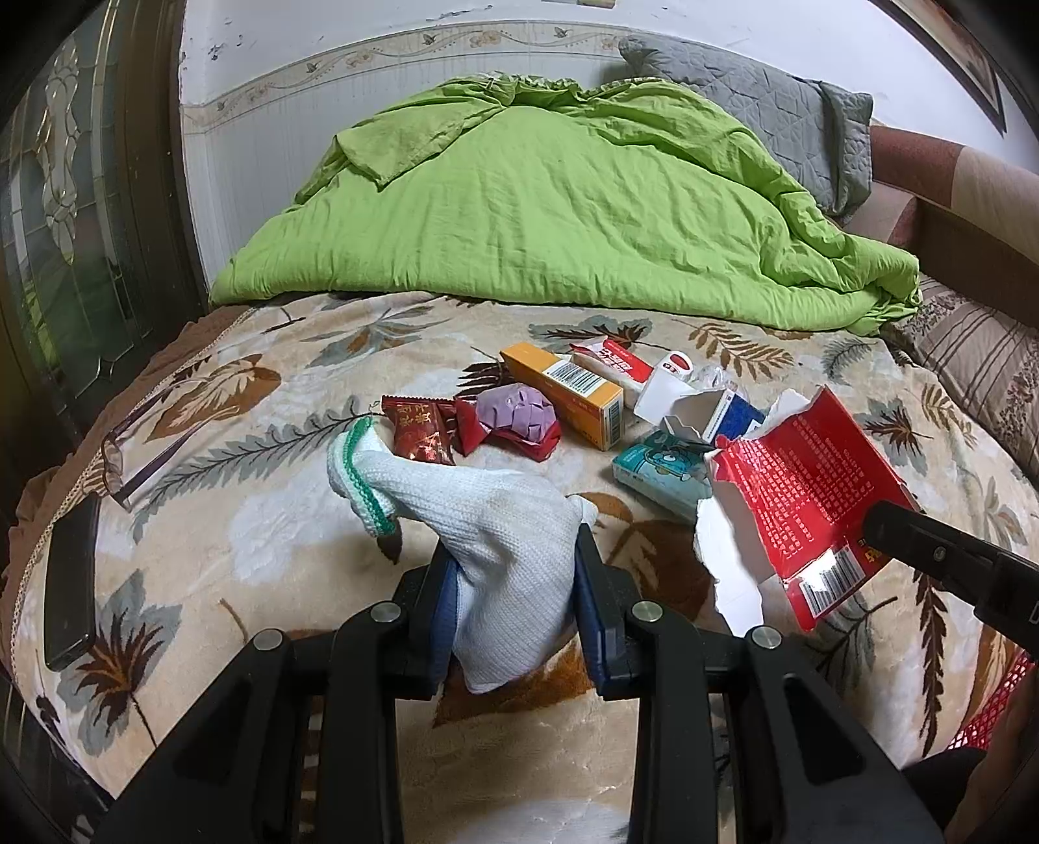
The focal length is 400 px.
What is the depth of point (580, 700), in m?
0.139
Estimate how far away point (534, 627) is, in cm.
8.9
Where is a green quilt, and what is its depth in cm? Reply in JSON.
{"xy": [510, 189], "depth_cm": 50.0}
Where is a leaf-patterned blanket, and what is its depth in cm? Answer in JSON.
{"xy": [225, 534], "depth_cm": 20.0}
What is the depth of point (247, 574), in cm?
17.8
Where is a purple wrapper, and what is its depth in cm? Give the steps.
Pixel: (521, 408)
Edge pixels: (476, 397), (554, 421)
Size in pixels = √((554 - 476)² + (421 - 397)²) = 82 px
Actual size ≈ 5.7 cm
Depth = focal length × actual size / size in pixels = 400 × 5.7 / 82 = 27.8 cm
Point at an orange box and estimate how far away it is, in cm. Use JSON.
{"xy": [586, 400], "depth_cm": 25.7}
